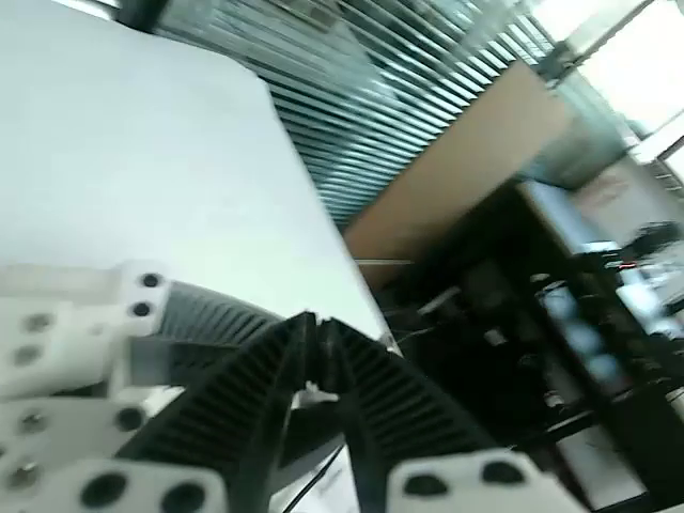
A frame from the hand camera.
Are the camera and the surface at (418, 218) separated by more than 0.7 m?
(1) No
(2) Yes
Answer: 2
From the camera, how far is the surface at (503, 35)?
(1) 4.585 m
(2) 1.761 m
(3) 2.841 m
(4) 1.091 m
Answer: 4
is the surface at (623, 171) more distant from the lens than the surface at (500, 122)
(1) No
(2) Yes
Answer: 2
